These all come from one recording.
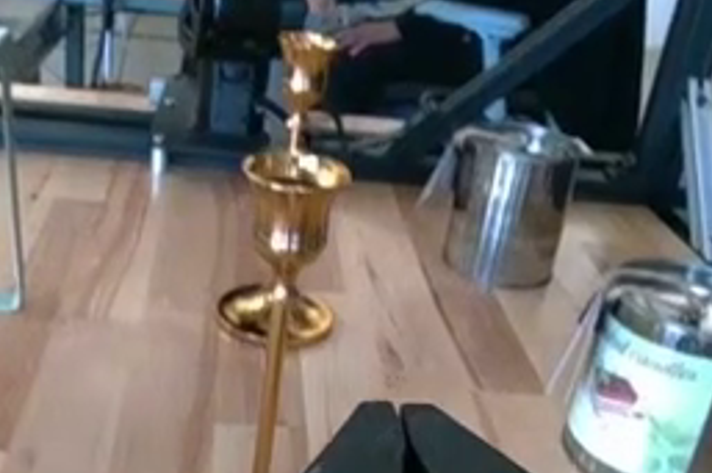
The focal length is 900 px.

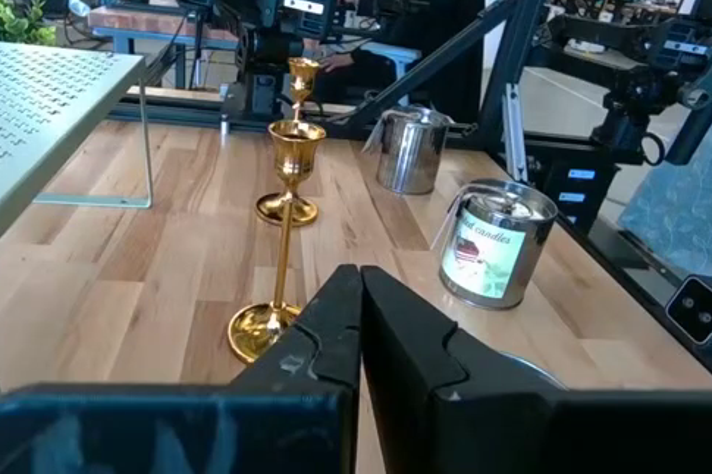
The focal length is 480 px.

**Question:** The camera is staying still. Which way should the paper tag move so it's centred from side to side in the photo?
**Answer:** Left

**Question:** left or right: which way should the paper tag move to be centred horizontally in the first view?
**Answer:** Left

